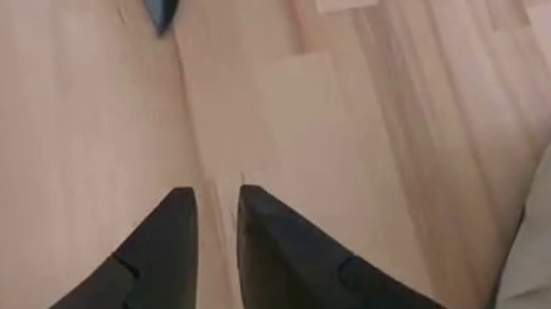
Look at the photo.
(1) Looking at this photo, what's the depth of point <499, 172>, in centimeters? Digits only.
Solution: 35.5
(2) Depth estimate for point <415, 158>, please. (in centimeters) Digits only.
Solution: 34.5
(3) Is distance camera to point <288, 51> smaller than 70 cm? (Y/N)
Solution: Y
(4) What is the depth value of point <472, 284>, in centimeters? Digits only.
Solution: 33.5
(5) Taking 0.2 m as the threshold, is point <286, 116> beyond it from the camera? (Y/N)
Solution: Y
